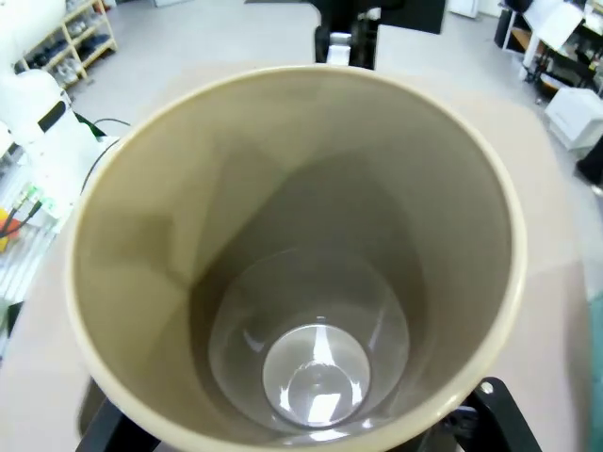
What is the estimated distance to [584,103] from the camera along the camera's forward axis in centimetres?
140.1

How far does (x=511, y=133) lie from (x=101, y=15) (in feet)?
10.81

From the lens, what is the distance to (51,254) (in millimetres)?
315

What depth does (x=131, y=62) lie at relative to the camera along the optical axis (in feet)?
7.40

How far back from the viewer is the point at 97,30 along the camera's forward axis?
225.5cm

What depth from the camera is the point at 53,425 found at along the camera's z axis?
0.714 ft

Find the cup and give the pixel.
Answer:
(301,265)

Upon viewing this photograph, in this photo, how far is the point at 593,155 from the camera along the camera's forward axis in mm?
1427

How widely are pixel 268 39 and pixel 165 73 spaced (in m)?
0.80

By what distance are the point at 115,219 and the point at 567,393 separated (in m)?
0.35

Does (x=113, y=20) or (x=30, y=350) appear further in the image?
(x=113, y=20)

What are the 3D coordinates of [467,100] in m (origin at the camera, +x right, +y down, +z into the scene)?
(0.232, -0.192, 0.428)

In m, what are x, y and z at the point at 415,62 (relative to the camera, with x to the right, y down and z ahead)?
(0.758, -1.189, 2.091)

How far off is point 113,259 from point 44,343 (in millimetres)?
278

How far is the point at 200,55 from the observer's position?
2191 mm

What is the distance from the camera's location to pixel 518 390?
0.23 meters

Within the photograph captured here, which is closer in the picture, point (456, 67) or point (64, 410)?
point (64, 410)

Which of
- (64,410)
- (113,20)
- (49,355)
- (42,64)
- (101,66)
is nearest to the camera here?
(64,410)
